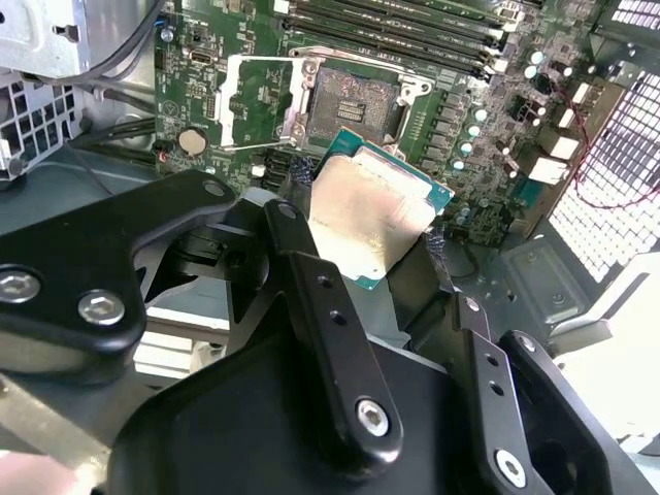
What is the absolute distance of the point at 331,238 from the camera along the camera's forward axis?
0.150m

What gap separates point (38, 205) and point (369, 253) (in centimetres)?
25.0

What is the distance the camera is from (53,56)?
208mm

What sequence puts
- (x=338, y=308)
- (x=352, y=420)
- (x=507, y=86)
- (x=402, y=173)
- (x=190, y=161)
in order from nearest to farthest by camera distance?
(x=352, y=420) → (x=338, y=308) → (x=402, y=173) → (x=507, y=86) → (x=190, y=161)

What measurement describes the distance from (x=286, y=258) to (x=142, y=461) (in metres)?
0.049

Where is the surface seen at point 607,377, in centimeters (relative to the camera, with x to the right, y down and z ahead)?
(17.0, 8.0, 24.6)

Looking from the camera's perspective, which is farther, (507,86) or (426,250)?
(507,86)

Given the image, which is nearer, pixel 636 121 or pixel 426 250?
pixel 426 250

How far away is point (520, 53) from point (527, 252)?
139 mm

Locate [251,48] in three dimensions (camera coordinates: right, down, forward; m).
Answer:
(-0.053, -0.135, 0.279)

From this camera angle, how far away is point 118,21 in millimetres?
284

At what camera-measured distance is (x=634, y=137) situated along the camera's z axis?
0.800 feet

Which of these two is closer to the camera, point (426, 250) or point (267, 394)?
point (267, 394)

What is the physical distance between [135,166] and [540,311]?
12.99 inches

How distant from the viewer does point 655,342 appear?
23.1cm

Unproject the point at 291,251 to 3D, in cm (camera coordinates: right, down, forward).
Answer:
(-0.8, 0.1, 9.5)

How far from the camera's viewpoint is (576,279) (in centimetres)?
26.4

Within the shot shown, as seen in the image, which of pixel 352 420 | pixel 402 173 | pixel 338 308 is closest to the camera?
pixel 352 420

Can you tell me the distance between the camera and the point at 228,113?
25.6 cm

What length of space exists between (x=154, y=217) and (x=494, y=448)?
0.254ft

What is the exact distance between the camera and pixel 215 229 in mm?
102

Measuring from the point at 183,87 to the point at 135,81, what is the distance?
0.143 feet

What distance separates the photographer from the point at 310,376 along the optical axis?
0.225ft
